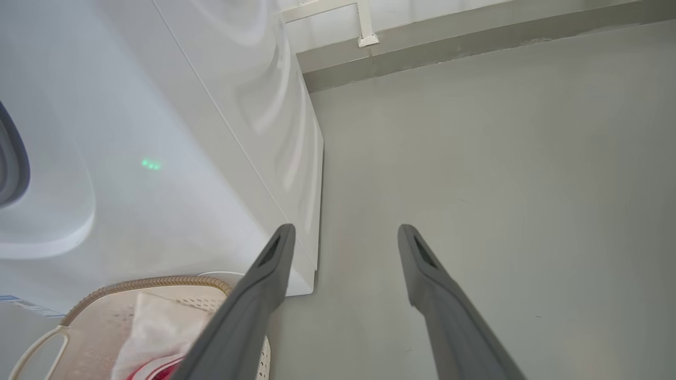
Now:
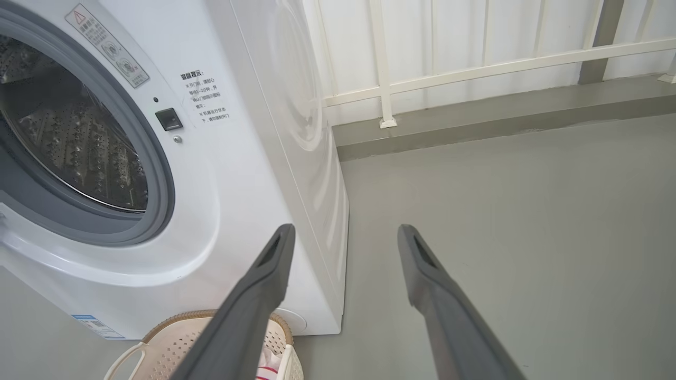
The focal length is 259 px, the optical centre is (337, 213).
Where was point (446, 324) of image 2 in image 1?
on the gripper
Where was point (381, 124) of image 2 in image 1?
[360, 42]
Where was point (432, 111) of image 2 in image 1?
[421, 23]
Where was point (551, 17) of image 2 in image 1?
out of view
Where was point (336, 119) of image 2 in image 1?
[306, 41]
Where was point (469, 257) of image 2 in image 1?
[468, 192]
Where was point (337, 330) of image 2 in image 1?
[308, 290]
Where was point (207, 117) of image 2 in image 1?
out of view
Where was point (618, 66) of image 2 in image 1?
out of view
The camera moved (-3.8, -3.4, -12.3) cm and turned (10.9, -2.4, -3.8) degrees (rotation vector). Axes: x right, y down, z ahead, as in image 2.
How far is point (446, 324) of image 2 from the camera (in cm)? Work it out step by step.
Match in image 1: it moves with the camera, so can't triangulate
Estimated depth ≈ 6.7 cm
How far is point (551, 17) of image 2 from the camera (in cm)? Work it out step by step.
Match in image 1: out of view, so can't triangulate
Estimated depth ≈ 93.2 cm
